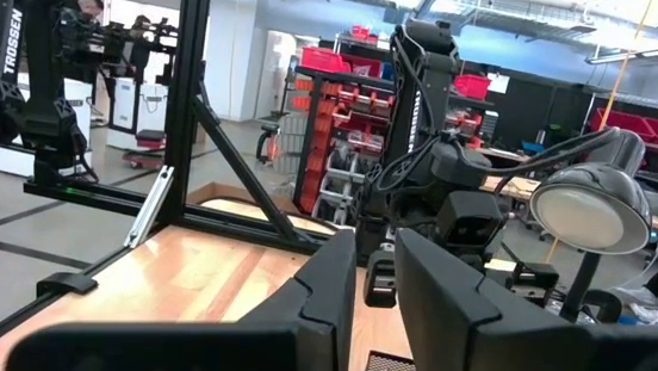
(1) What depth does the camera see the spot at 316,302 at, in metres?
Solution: about 0.065 metres
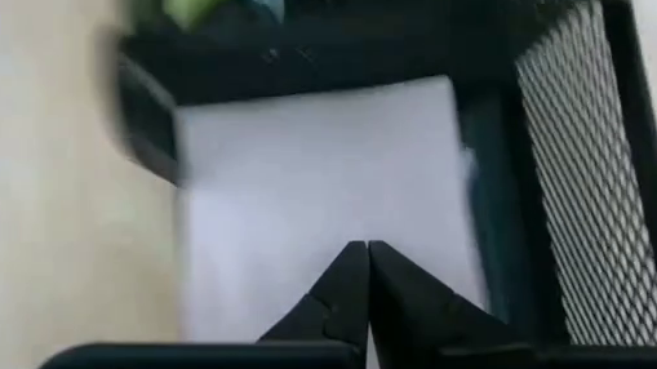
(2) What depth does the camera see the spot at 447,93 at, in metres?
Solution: about 0.124 metres
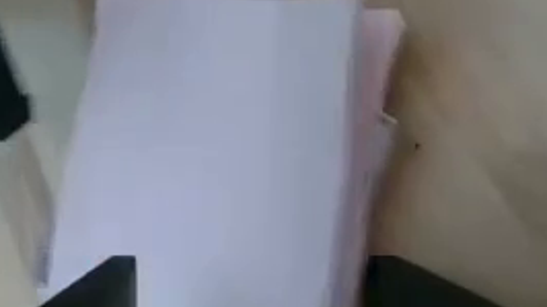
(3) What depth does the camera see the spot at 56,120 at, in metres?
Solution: about 0.159 metres
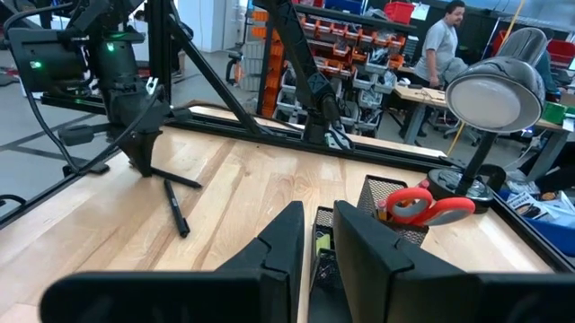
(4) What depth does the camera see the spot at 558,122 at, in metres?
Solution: about 2.028 metres
